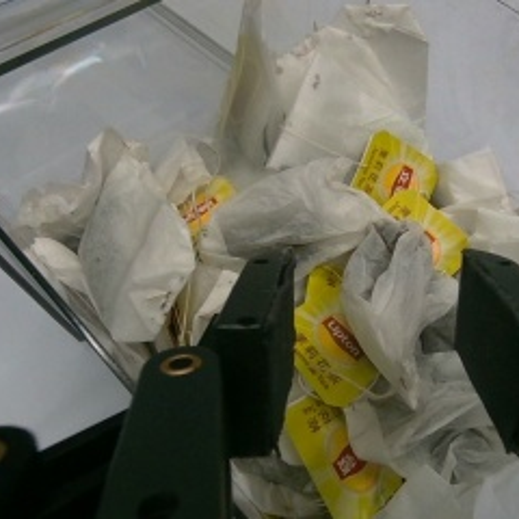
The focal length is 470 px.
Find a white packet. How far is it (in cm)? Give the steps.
Position in the image: (135, 245)
Opposite edges: (100, 314), (164, 197)
Size in pixels = √((164 - 100)² + (314 - 197)²) = 133 px
Real size ≈ 4.0 cm
Distance = focal length · real size / size in pixels = 470 · 4.0 / 133 = 14.1 cm
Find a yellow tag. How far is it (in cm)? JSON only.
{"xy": [396, 167], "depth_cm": 16.5}
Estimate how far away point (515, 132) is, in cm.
26.0
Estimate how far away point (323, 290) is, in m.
0.138
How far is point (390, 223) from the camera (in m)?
0.135
